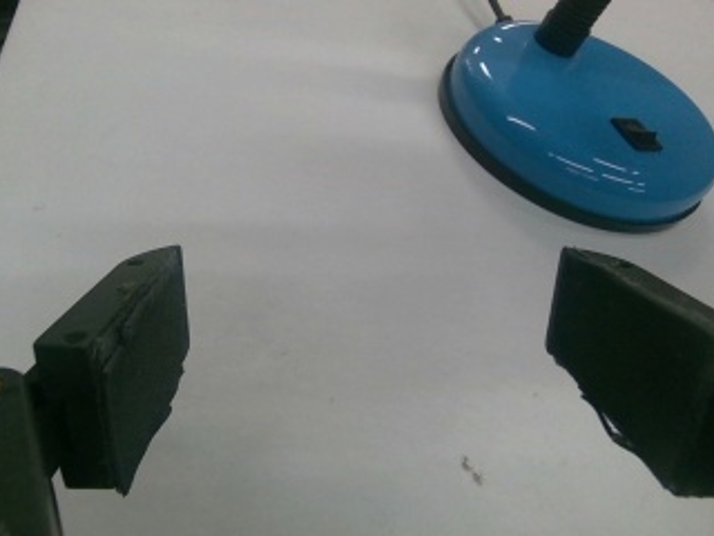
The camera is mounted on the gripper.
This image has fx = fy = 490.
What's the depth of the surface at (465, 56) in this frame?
246 millimetres.

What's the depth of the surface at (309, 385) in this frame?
145 millimetres.

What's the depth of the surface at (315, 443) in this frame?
135 millimetres.

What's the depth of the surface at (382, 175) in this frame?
209 millimetres.

